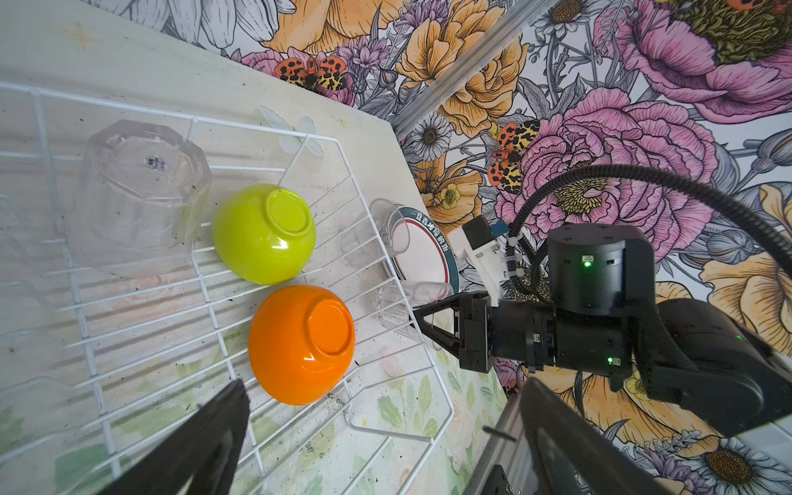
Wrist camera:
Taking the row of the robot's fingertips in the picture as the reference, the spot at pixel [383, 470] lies below it.
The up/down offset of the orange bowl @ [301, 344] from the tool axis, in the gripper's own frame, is 10.7 cm down.
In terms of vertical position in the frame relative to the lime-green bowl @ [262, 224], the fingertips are further down.
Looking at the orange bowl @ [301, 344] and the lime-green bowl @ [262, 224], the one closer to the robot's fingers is the orange bowl.
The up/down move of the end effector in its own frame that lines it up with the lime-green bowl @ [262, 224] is 2.3 cm down.
